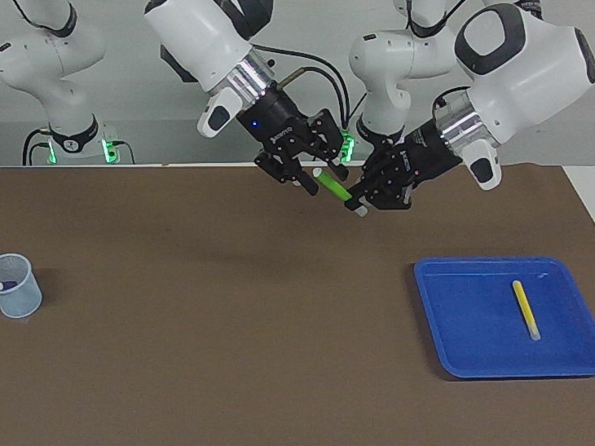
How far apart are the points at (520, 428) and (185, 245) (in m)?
0.726
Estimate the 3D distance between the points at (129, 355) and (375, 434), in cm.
46.6
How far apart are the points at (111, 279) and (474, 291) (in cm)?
75.6
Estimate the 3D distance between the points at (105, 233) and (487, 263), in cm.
82.6
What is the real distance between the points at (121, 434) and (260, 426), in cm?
24.0
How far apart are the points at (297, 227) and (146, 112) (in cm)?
98.7
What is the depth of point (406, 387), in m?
0.919
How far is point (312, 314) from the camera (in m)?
1.005
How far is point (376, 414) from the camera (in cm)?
88.9
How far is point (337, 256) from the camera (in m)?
1.089
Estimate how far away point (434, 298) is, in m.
1.019
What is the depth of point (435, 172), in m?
0.698
